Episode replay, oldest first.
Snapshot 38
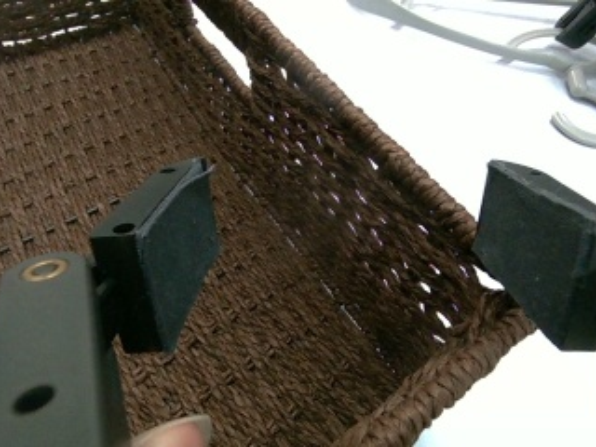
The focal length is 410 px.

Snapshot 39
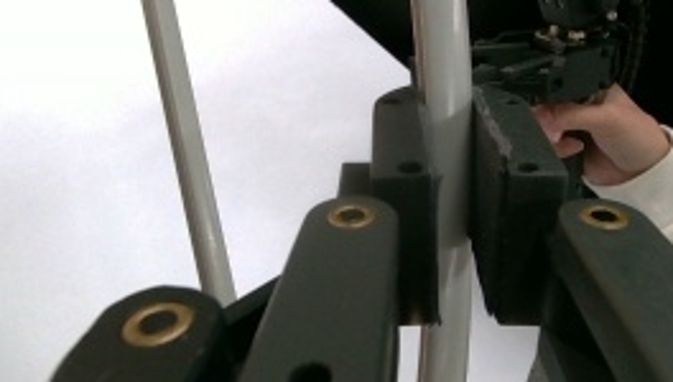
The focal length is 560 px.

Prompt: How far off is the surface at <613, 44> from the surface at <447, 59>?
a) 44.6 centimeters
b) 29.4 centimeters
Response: b

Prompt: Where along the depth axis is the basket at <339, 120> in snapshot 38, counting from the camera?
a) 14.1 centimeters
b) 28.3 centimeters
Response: a

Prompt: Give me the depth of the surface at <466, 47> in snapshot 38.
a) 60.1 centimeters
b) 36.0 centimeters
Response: b

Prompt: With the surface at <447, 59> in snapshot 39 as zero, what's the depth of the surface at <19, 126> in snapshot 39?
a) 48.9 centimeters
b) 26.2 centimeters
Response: b

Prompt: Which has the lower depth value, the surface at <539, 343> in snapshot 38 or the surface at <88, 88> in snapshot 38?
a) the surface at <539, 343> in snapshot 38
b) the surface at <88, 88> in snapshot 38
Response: a

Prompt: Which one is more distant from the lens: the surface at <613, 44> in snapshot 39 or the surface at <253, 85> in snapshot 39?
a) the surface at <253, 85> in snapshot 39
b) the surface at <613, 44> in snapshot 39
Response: a

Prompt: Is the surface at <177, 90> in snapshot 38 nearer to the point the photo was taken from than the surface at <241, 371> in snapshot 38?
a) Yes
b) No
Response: b

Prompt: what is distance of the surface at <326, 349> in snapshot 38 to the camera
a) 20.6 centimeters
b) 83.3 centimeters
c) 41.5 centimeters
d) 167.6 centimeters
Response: a

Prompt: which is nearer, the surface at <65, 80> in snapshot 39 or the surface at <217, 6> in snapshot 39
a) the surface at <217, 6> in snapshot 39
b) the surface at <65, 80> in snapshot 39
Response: b

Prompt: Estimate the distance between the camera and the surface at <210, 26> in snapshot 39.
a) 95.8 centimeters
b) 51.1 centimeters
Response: b

